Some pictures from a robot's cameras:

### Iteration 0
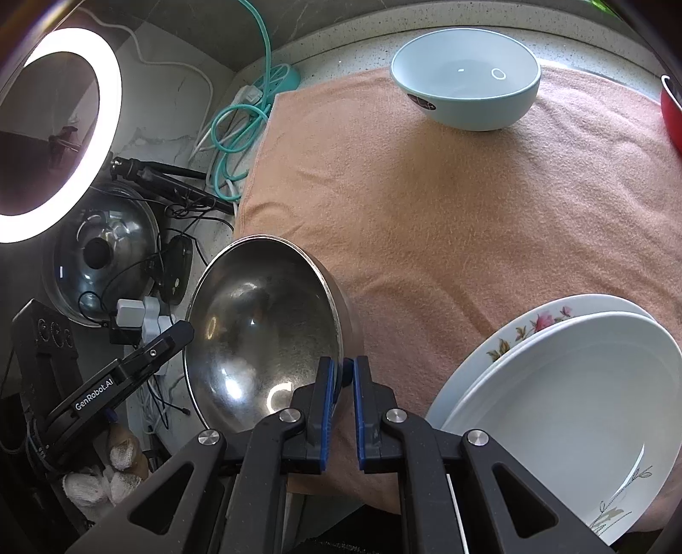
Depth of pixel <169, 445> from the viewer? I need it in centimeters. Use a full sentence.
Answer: In camera coordinates, pixel <169, 445> has a depth of 41.5cm.
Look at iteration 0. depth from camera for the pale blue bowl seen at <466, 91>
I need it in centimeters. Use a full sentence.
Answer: Relative to the camera, the pale blue bowl seen at <466, 91> sits at a depth of 13.8cm.
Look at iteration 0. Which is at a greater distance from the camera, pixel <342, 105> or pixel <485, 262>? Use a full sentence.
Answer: Of the two, pixel <342, 105> and pixel <485, 262>, the farther is pixel <342, 105>.

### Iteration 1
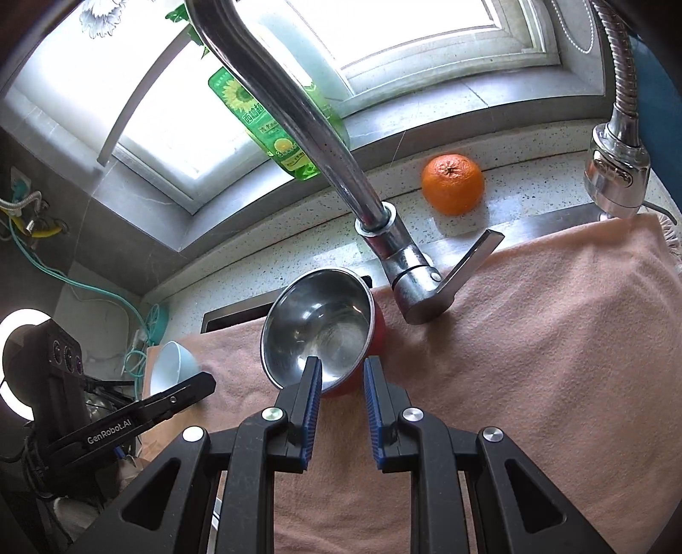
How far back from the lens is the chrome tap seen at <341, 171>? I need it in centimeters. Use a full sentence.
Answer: The camera sees the chrome tap seen at <341, 171> at a depth of 14.6cm.
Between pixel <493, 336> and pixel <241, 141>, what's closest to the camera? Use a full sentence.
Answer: Comparing how far pixel <493, 336> and pixel <241, 141> are from the camera, the nearer is pixel <493, 336>.

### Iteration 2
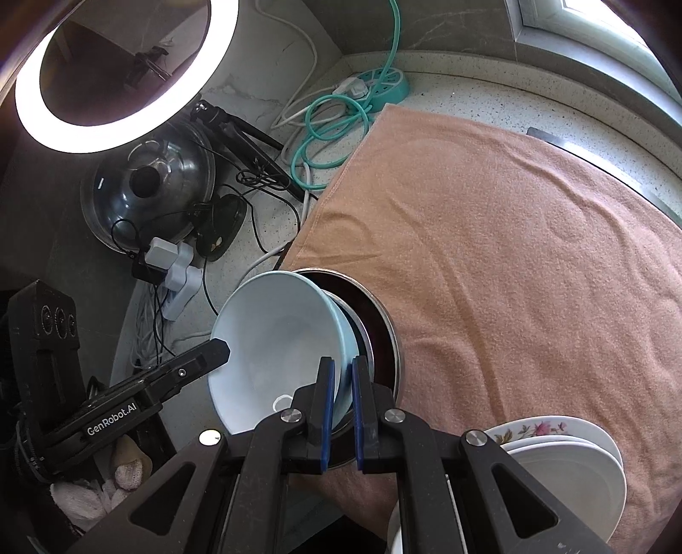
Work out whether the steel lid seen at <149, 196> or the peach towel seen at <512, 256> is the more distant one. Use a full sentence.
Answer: Between the steel lid seen at <149, 196> and the peach towel seen at <512, 256>, the one lying at greater depth is the steel lid.
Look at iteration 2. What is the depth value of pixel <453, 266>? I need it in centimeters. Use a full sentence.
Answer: The camera sees pixel <453, 266> at a depth of 20.5cm.
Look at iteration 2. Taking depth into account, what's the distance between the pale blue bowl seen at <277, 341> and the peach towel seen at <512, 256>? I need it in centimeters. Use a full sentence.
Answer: The estimated distance from the peach towel seen at <512, 256> to the pale blue bowl seen at <277, 341> is 19.3cm.
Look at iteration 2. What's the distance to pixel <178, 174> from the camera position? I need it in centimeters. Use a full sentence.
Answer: The image puts pixel <178, 174> at a depth of 41.9cm.
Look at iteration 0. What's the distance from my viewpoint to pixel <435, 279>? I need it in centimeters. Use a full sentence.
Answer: The scene depth at pixel <435, 279> is 16.7cm.
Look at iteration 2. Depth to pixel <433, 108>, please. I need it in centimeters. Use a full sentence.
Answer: By my estimate, pixel <433, 108> is 29.8cm from the camera.
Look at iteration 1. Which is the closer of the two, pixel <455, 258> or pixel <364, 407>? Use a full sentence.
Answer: Out of pixel <455, 258> and pixel <364, 407>, closest to the camera is pixel <364, 407>.
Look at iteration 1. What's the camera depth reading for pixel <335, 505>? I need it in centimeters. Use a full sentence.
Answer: Pixel <335, 505> sits 18.0cm from the camera.
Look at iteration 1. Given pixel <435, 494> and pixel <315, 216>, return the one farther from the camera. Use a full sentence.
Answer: Checking pixel <435, 494> against pixel <315, 216>, the farther from the camera turns out to be pixel <315, 216>.
